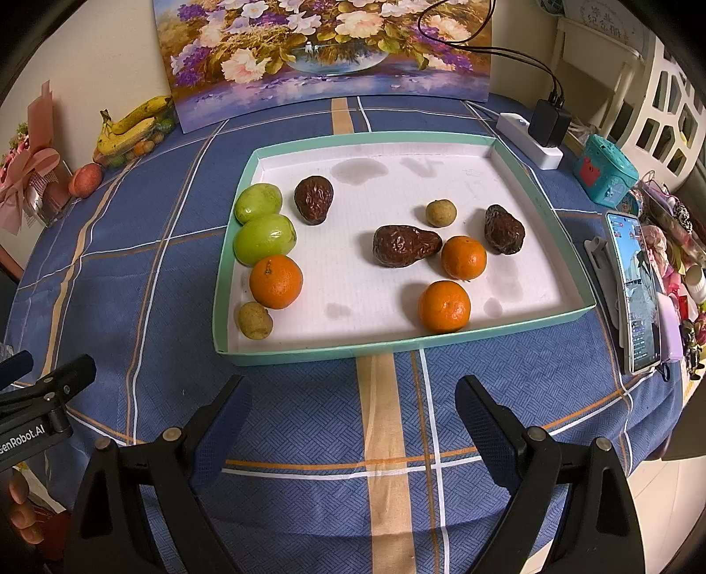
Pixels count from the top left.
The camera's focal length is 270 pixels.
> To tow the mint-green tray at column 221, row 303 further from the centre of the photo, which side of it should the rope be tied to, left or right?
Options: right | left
left
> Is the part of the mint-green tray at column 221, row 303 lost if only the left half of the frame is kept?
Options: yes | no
no
